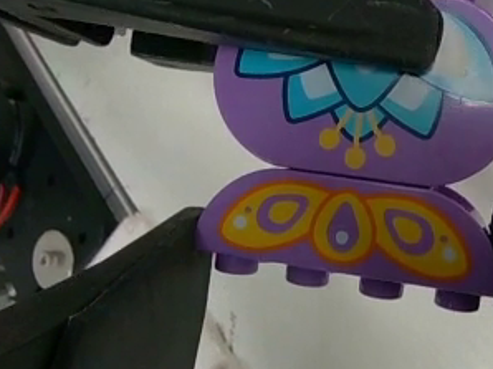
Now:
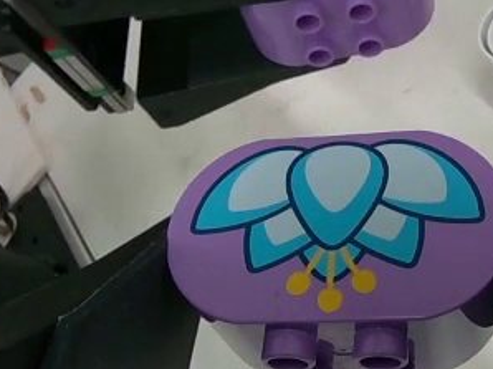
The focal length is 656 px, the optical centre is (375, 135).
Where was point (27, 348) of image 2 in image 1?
on the gripper
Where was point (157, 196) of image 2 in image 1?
hidden
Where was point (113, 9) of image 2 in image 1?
moved
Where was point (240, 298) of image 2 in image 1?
moved
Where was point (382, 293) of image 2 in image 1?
moved
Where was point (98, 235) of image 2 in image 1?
[60, 51]
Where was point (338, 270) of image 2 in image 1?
moved
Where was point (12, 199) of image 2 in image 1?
out of view
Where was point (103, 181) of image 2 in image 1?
out of view
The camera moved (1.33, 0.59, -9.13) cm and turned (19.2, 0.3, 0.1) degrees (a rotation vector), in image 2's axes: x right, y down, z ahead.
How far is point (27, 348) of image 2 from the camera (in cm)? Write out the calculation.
In image 1: it moves with the camera, so can't triangulate
Depth ≈ 7.4 cm
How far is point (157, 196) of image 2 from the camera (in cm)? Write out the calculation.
In image 1: hidden, so can't triangulate
Depth ≈ 43.2 cm
